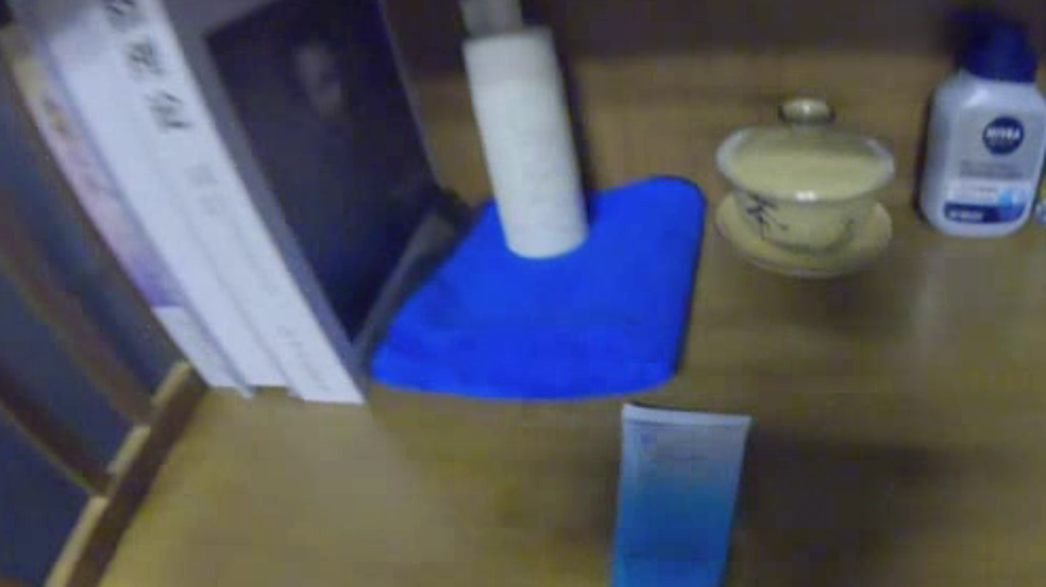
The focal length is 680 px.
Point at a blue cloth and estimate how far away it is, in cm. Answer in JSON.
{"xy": [529, 328], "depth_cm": 29.3}
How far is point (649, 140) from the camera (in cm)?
35.1
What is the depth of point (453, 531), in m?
0.24
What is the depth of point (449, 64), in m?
0.32
